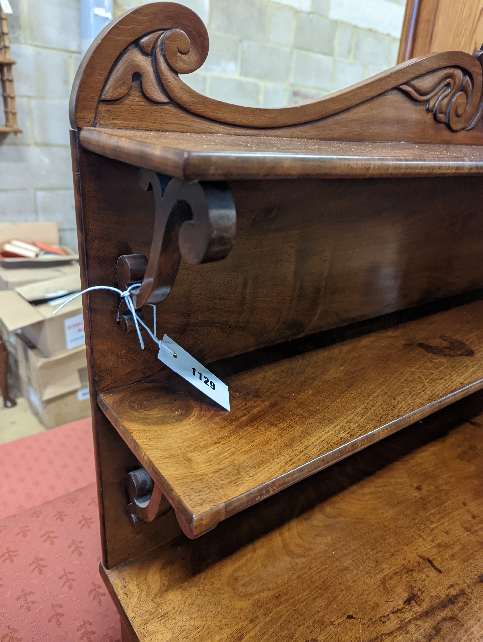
Judging by eye, the scrolled bracket support at pixel <178, 236> is 46.2 centimetres from the camera.
In this image, the depth of the spot at pixel <202, 401> is roughly 58.3 centimetres.
The distance from the camera to the spot at pixel <185, 368> is 58.2 centimetres.
The distance from the camera to the spot at pixel <216, 118> is 54.2 centimetres.
The range from the camera to the spot at pixel <109, 61> is 48.8 centimetres.
Measured point to point, the scrolled bracket support at pixel <178, 236> and the spot at pixel <216, 118> are 14.6 centimetres apart.
